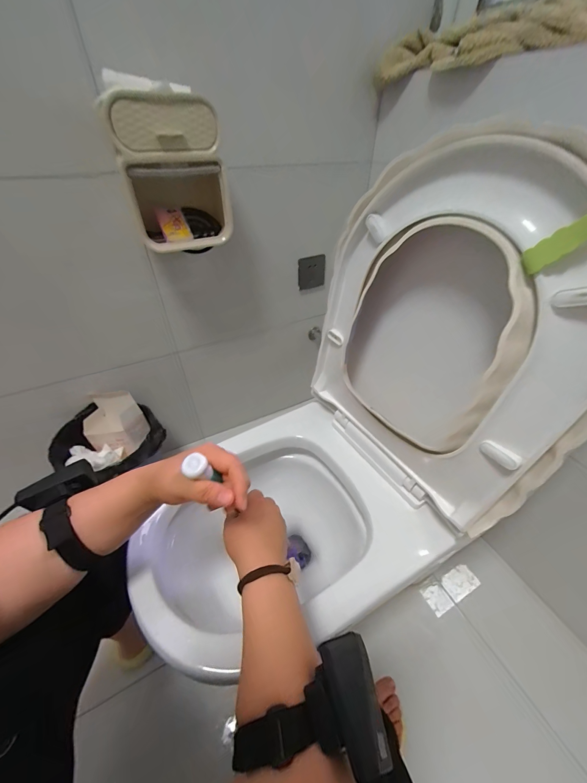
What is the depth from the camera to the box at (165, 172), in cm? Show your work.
Edges: (141, 76), (201, 253)
True size parallel to the image plane: about 34.2 cm
Size in pixels = sqrt((201 - 141)^2 + (253 - 76)^2) = 187 px
Focal length: about 300 px
Depth = focal length * true size / size in pixels = 300 * 34.2 / 187 = 54.9 cm
